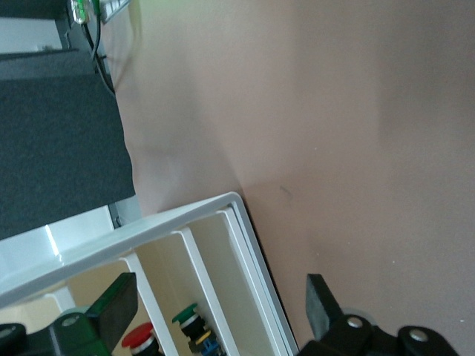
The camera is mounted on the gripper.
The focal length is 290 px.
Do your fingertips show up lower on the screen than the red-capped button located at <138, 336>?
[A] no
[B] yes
A
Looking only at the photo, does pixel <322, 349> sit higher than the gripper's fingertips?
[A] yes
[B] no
B
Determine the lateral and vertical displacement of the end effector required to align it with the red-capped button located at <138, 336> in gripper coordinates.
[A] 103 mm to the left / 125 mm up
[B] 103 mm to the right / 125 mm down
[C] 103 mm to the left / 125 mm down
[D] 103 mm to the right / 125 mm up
C
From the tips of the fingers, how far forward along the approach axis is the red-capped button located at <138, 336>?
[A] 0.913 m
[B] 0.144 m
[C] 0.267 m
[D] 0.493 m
B
